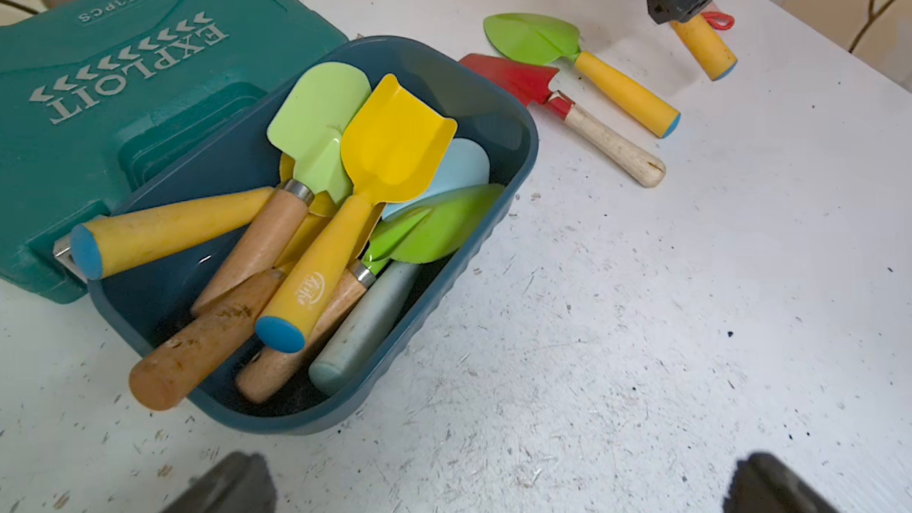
The side offset from the fingertips to the green EXPLOIT case at x=40, y=116 works out to 28.2 cm left.
To center on the red shovel at x=525, y=80, the arm must translate right.
The straight-line distance between the gripper tips and the dark teal storage box at x=142, y=298 is 25.7 cm.
To be level with the green EXPLOIT case at x=40, y=116, the gripper must still advance 22.5 cm.
The red shovel at x=525, y=80 lies ahead of the gripper tips, along the gripper axis, by 35.3 cm.
